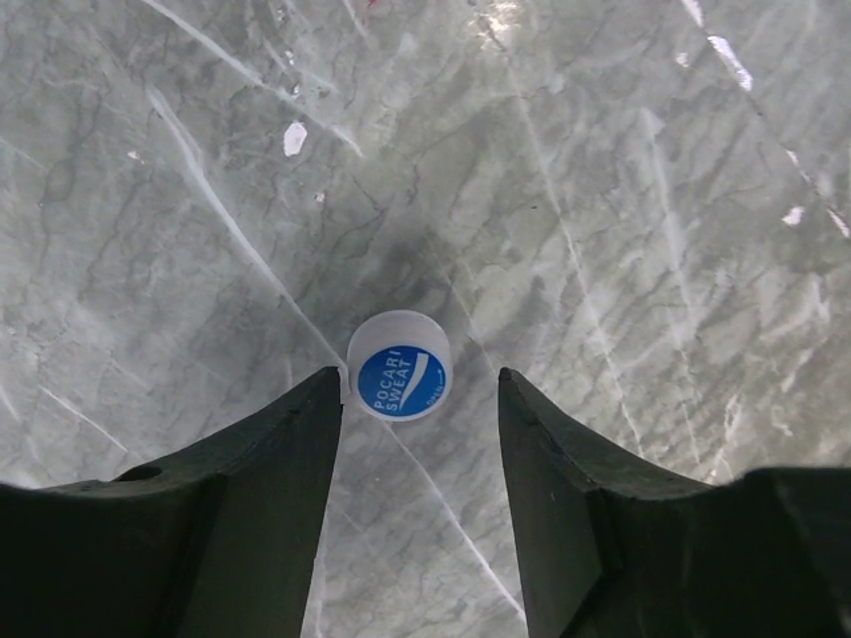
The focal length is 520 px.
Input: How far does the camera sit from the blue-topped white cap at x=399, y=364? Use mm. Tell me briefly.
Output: Depth: 133 millimetres.
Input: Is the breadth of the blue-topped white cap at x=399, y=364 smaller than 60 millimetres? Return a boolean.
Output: true
